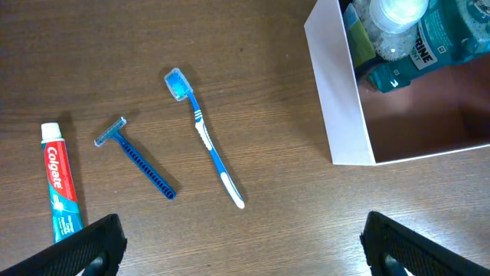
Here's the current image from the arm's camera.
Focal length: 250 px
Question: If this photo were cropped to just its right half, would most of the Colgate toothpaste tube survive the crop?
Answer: No

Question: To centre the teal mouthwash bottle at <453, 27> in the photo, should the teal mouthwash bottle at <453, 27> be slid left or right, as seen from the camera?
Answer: Left

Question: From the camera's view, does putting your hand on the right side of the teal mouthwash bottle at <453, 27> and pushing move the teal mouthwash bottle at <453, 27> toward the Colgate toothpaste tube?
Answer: Yes

